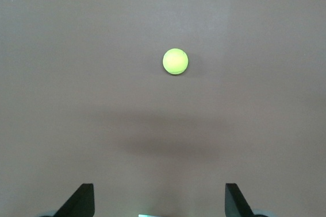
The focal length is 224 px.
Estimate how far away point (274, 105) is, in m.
0.629
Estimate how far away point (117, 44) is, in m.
0.603
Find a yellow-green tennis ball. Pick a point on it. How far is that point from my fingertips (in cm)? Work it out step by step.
Where the fingertips would meet: at (160, 186), depth ≈ 16.4 cm
Yellow-green tennis ball: at (175, 61), depth ≈ 56.4 cm
Forward = object depth − fingertip depth = 56.4 − 16.4 = 40.0 cm
Right of the fingertips ≈ 1.4 cm
Down from the fingertips ≈ -16.7 cm
Straight-line distance = √(forward² + right² + down²) = √(40.0² + 1.4² + (-16.7)²) = 43.4 cm
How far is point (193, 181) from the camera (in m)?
0.681
